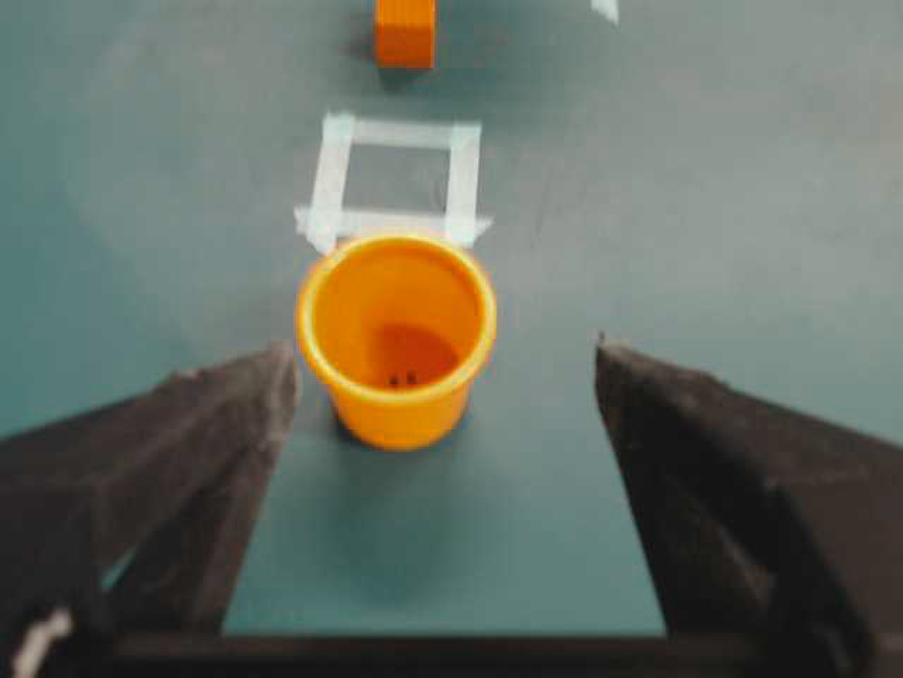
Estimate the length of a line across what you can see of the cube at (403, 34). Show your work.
Actual size ~ 2.6 cm
Endpoints: (374, 34), (435, 34)
Apparent size = 435 - 374 = 61 px
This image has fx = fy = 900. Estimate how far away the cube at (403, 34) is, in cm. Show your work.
Distance from the camera = focal length * actual size / apparent size = 900 * 2.6 / 61 = 38.4 cm
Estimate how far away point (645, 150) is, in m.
0.381
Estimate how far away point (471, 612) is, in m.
0.275
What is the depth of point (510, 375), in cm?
32.0
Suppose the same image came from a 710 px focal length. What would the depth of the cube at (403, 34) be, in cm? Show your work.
Distance from the camera = focal length * actual size / apparent size = 710 * 2.6 / 61 = 30.3 cm
